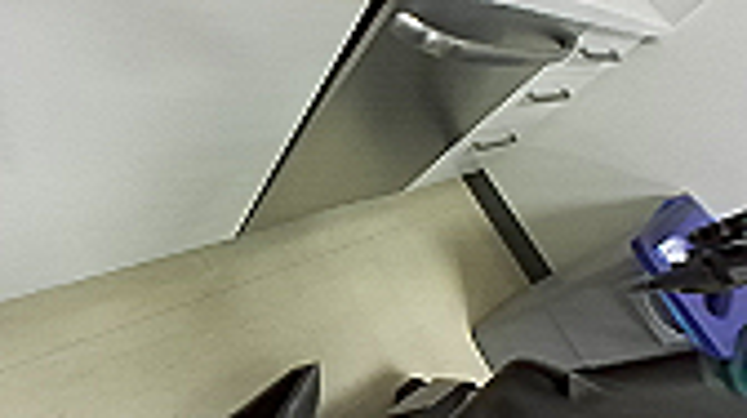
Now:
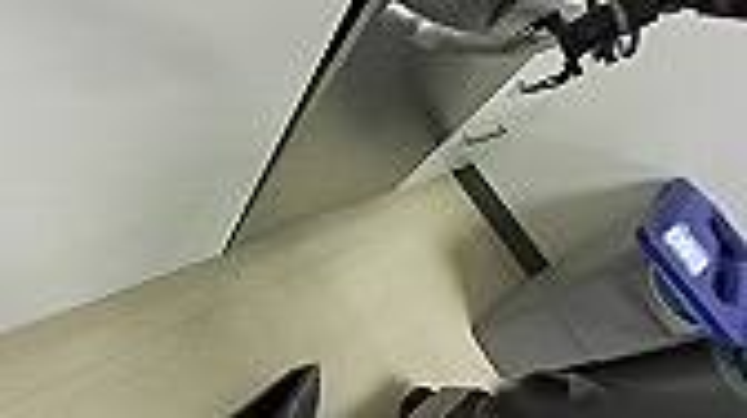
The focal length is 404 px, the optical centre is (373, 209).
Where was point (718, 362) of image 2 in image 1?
[705, 372]
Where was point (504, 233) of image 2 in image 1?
[509, 238]
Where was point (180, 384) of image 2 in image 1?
[188, 356]
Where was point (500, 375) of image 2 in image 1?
[494, 376]
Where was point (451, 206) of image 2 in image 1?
[459, 209]
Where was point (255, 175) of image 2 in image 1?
[269, 167]
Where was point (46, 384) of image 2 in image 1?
[68, 345]
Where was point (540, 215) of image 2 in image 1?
[545, 223]
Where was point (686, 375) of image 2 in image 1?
[674, 386]
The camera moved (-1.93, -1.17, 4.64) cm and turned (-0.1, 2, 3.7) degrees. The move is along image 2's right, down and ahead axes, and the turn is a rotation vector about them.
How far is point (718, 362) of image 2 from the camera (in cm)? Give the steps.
Same point in image 1: (705, 372)
Lens distortion: small
Without the rotation = (705, 372) rotated by (0.1, -2, -3.7) degrees = (691, 346)
Disparity in x = 691 - 718 = -27 px
Pixels from centre = 691 - 373 = 318 px
Depth = (focal length · move right - pixels from centre · move ahead) / disparity = (404 · (-1.93) - 318 · 4.64) / (-27) = (-779.72 - 1475.52) / (-27) = -2255.24 / (-27) = 83.5 cm
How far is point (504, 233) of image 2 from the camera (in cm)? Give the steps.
Same point in image 1: (509, 238)
Lens distortion: small
Without the rotation = (509, 238) rotated by (0.1, -2, -3.7) degrees = (495, 229)
Disparity in x = 495 - 504 = -9 px, too small to triangulate
Depth ≈ 168.6 cm
